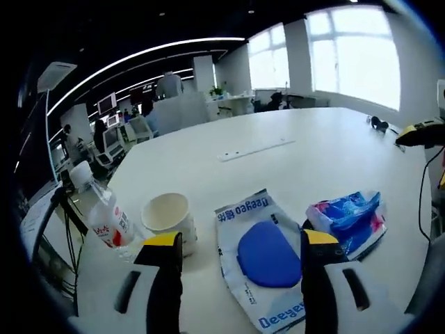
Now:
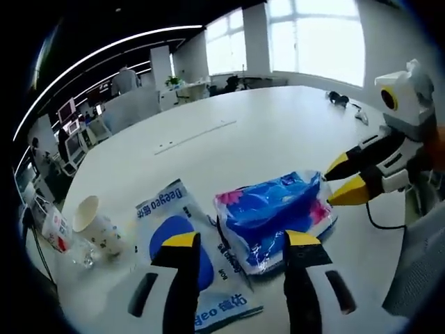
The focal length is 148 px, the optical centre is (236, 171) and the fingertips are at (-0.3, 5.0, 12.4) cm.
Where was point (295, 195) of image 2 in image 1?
[362, 209]
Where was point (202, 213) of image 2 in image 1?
[291, 221]
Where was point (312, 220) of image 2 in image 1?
[371, 230]
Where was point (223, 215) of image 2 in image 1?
[324, 221]
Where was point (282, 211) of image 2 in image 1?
[358, 220]
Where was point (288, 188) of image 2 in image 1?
[355, 204]
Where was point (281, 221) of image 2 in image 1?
[354, 228]
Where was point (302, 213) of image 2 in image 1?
[365, 224]
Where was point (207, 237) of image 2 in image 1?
[295, 242]
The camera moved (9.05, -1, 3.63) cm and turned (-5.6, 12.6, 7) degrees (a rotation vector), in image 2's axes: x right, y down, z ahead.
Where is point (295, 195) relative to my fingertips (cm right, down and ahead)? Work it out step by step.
In image 1: (362, 209)
Lens distortion: too large to triangulate
Depth ≈ 16.2 cm
Right of the camera ≈ 7.0 cm
Down from the camera ≈ 2.9 cm
From the fingertips = (right, down, depth) - fingertips = (7.0, 2.9, 16.2) - (-0.3, 5.0, 12.4) = (7.3, -2.1, 3.8) cm
Between the fingers? no
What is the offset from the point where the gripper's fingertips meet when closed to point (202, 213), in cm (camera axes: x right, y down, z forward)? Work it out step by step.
In image 1: (291, 221)
Lens distortion: too large to triangulate
Depth ≈ 19.6 cm
Right of the camera ≈ -4.7 cm
Down from the camera ≈ 5.9 cm
From the fingertips = (right, down, depth) - fingertips = (-4.7, 5.9, 19.6) - (-0.3, 5.0, 12.4) = (-4.4, 0.9, 7.2) cm
Between the fingers? no
